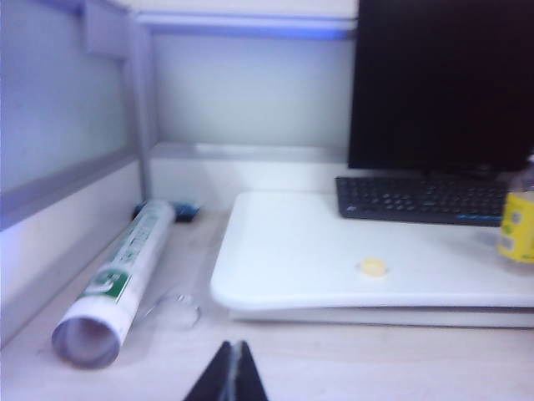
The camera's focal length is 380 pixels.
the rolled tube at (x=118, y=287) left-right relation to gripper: left
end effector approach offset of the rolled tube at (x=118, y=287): 274 millimetres
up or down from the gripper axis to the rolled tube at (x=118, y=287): down
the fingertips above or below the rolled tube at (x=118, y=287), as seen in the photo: below
